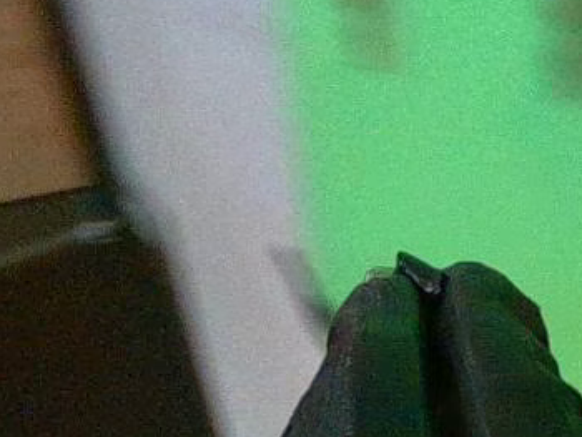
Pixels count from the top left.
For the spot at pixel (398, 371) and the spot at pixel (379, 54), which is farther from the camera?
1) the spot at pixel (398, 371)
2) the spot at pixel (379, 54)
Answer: 2
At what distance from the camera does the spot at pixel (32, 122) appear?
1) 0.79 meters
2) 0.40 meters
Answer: 1
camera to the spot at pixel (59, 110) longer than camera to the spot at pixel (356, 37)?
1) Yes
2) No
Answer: 1
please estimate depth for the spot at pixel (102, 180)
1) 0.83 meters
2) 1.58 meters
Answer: 1
